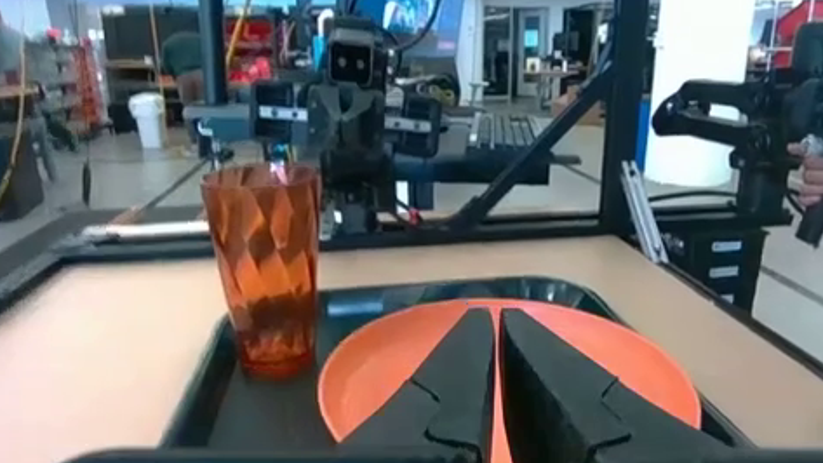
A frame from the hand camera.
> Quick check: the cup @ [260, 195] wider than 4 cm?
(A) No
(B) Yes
(B) Yes
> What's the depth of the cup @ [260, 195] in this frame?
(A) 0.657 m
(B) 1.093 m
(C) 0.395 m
(C) 0.395 m
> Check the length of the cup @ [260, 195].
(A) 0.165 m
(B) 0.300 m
(A) 0.165 m
